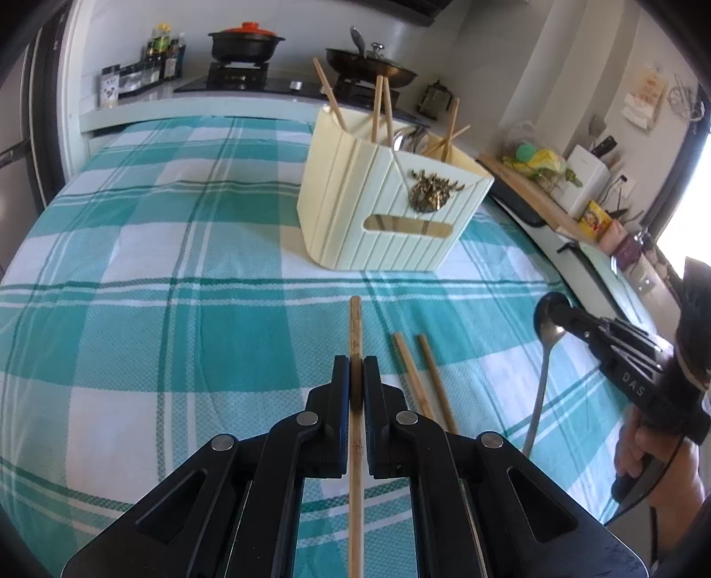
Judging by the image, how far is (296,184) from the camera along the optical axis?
1.137 feet

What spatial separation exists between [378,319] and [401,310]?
0.029 meters

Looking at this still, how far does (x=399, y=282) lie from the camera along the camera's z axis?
274 mm

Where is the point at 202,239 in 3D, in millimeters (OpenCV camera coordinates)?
(-145, -52, 232)

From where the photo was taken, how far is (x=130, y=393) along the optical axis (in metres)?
0.127

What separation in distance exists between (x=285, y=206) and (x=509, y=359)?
11.87 inches

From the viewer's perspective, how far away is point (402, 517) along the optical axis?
0.128 meters

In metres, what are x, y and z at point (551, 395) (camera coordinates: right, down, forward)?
(0.220, 0.113, 0.231)

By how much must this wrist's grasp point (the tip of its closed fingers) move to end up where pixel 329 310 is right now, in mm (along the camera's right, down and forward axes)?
(-19, -22, 93)

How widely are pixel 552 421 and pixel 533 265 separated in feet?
1.010

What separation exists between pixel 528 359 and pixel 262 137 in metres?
0.551

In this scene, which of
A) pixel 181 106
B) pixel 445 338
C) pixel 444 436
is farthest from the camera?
pixel 181 106

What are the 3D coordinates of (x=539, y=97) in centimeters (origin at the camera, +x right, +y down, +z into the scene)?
(69.2, -73.5, 64.3)

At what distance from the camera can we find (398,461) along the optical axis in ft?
0.210

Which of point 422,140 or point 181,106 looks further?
point 181,106

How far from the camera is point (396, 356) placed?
8.36 inches

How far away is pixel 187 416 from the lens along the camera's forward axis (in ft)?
0.442

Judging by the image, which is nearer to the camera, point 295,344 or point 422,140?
point 295,344

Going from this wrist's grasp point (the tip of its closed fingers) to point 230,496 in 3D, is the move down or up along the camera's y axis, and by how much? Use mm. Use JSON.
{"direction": "down", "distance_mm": 17}

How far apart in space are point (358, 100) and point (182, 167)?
2.105 ft

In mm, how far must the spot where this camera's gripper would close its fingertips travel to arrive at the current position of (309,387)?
61

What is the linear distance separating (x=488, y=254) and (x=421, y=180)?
0.234m

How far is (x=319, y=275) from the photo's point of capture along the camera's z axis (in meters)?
0.248

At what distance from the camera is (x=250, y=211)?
0.281 meters

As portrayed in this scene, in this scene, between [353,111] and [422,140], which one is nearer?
[353,111]

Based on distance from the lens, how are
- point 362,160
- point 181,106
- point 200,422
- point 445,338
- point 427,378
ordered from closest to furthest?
point 200,422 → point 362,160 → point 427,378 → point 445,338 → point 181,106

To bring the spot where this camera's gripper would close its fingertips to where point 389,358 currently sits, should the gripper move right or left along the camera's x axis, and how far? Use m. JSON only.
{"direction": "right", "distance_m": 0.028}
